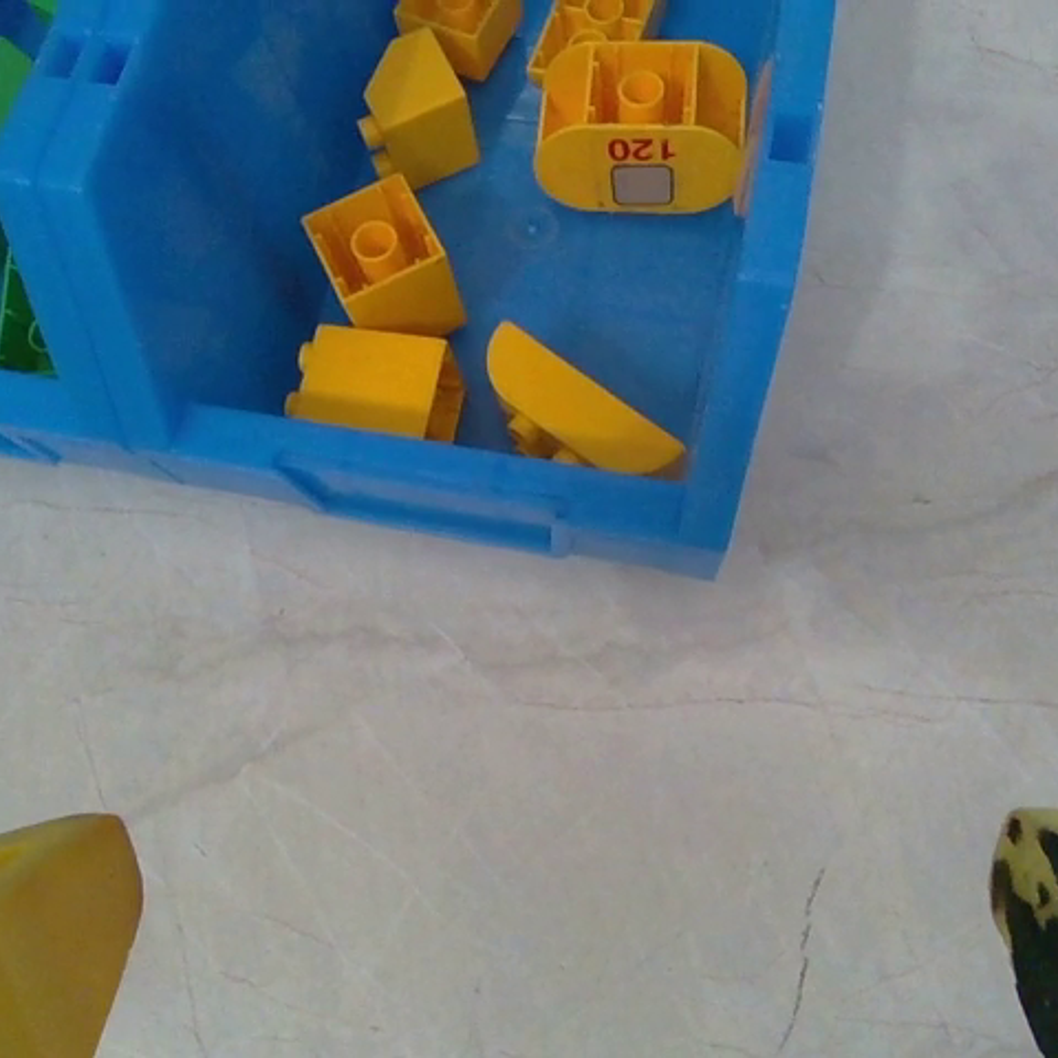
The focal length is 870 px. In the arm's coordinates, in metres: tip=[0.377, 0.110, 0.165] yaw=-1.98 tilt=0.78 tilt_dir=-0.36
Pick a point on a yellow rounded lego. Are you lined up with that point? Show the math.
Yellow rounded lego: pixel (642, 124)
Going straight down, the gripper lands at: (587, 837)
Offset right in the image ≈ 0.020 m
Offset up in the image ≈ 0.191 m
Image right, in the arm's axes = (cos(yaw), sin(yaw)) = (cos(-1.98), sin(-1.98)) = (-0.398, -0.917)
Image up, in the arm's axes = (-sin(yaw), cos(yaw)) = (0.917, -0.398)
Move = offset right × image right + offset up × image up = 0.020 × (-0.398, -0.917) + 0.191 × (0.917, -0.398) = (0.167, -0.094) m
Goal = tip + move = (0.377, 0.110) + (0.167, -0.094) = (0.544, 0.016) m
Length of the move = √(0.167² + (-0.094)²) = 0.192 m
Lined up (within 0.02 m)? 0.192 ≥ 0.02, so no
